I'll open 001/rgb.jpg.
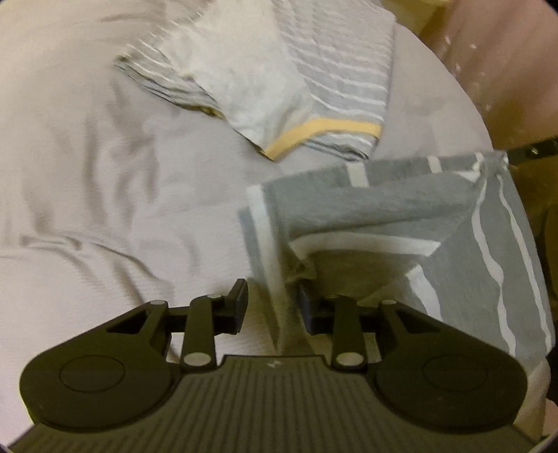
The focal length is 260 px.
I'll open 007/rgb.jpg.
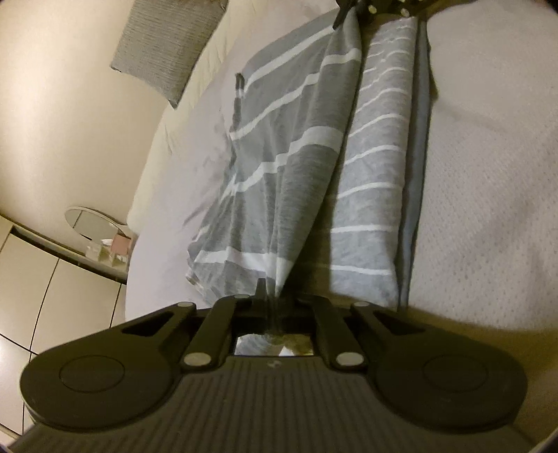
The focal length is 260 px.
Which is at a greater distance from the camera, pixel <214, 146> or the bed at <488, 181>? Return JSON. {"value": "pixel <214, 146>"}
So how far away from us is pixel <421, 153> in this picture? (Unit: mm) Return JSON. {"value_mm": 95}
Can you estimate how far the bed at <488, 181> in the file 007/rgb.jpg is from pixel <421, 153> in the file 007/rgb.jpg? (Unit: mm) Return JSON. {"value_mm": 34}
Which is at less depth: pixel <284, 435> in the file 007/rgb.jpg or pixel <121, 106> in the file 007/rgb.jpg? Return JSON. {"value": "pixel <284, 435> in the file 007/rgb.jpg"}
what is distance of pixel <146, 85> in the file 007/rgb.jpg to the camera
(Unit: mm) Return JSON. {"value_mm": 843}
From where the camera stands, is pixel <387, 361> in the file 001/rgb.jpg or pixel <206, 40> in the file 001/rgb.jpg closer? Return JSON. {"value": "pixel <387, 361> in the file 001/rgb.jpg"}
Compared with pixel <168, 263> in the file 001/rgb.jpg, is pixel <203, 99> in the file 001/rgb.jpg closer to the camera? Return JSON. {"value": false}
